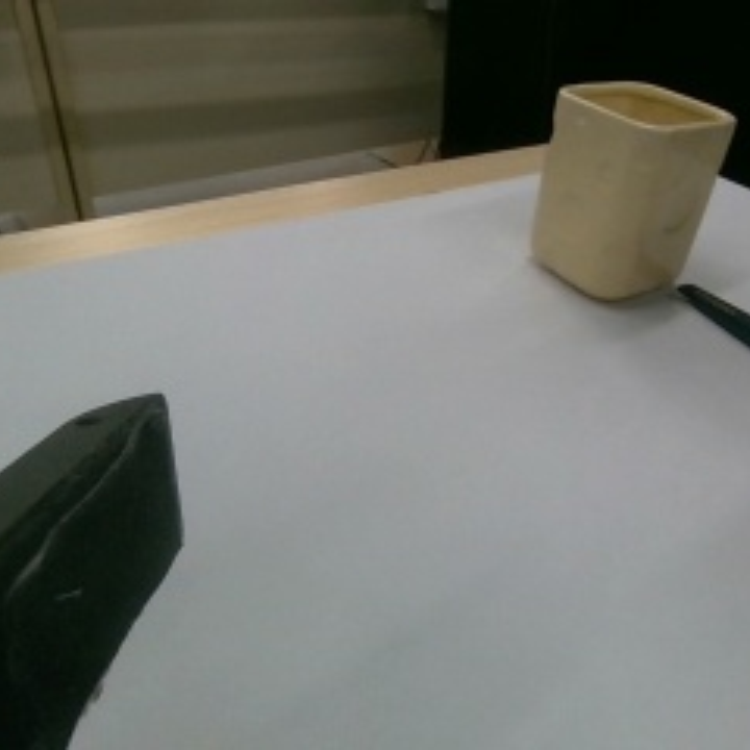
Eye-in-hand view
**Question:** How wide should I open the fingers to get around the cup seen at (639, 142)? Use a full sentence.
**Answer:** The width of the cup seen at (639, 142) is 98 millimetres.

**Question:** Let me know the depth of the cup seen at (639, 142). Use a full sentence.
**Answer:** The cup seen at (639, 142) sits 354 millimetres from the camera.

